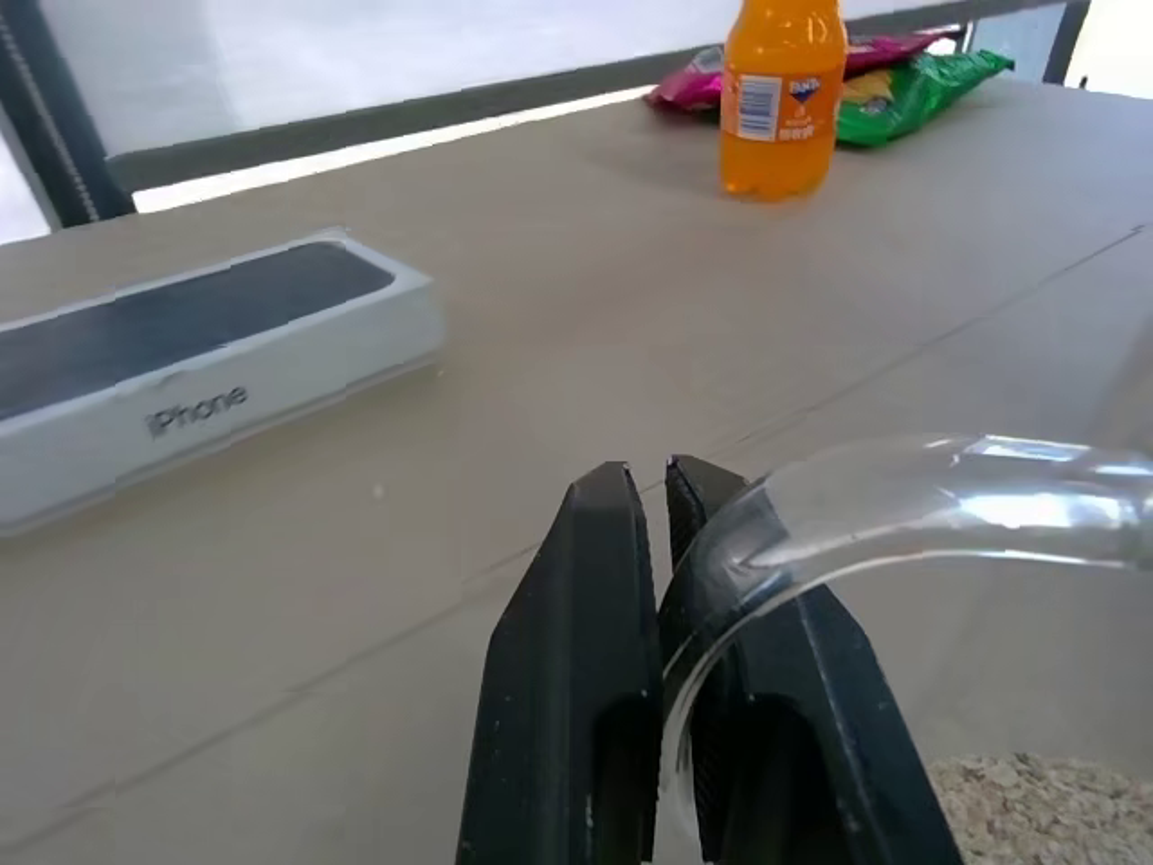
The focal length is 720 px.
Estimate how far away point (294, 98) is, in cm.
61.2
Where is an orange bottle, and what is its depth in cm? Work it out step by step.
Pixel: (784, 94)
Edges: (723, 95), (838, 103)
Size in the image = √((838 - 723)² + (103 - 95)²) = 115 px
Real size ≈ 6.1 cm
Distance from the camera = focal length · real size / size in the image = 720 · 6.1 / 115 = 38.2 cm
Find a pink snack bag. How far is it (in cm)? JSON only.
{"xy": [694, 83], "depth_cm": 53.0}
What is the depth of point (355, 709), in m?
0.160
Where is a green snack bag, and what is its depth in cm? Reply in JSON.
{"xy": [921, 76], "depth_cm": 49.8}
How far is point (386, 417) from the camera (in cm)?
25.5
